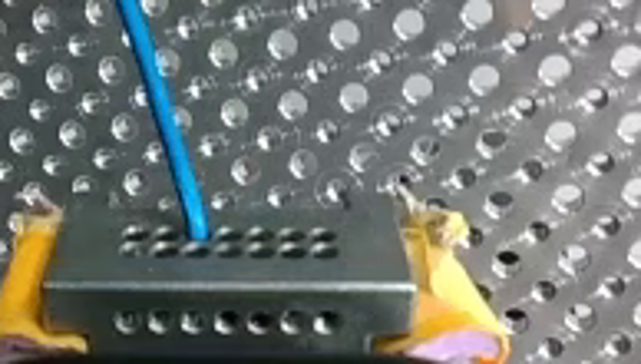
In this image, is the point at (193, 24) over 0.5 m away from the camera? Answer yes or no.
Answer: no
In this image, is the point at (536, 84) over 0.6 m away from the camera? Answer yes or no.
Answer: no
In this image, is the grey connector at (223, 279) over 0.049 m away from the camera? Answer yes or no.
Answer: yes
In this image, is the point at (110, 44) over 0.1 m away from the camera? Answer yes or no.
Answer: yes
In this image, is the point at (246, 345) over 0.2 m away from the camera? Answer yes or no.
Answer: no
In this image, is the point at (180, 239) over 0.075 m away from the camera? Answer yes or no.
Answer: yes
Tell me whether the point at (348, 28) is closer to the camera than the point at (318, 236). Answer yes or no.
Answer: no
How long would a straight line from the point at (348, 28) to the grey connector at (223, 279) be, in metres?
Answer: 0.208 m
